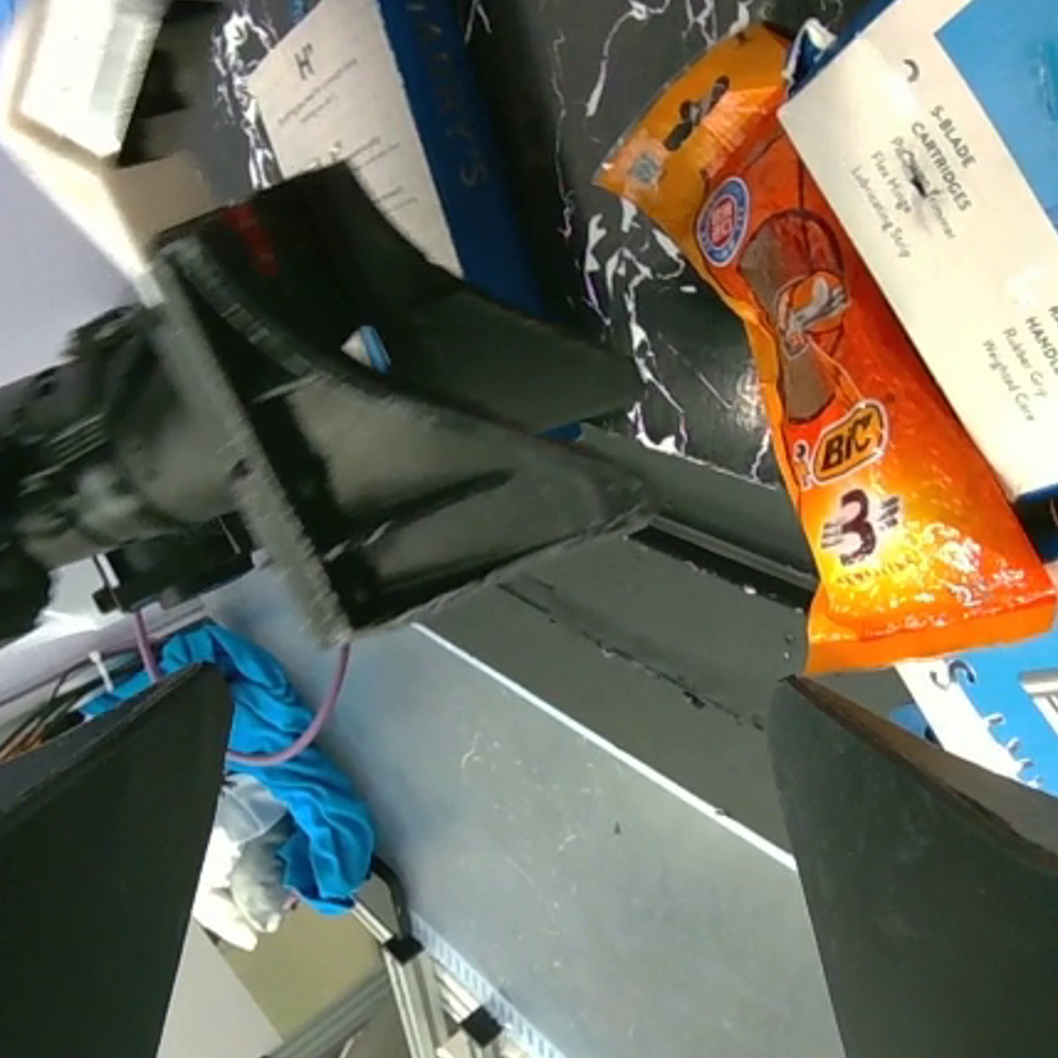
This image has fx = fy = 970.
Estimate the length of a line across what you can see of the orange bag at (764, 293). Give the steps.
Physical size ≈ 17.8 cm
Edge pixels: (664, 91), (943, 654)
Apparent size = √((943 − 664)² + (654 − 91)²) = 628 px
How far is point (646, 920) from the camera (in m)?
0.519
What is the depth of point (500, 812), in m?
0.602
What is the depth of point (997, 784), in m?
0.096
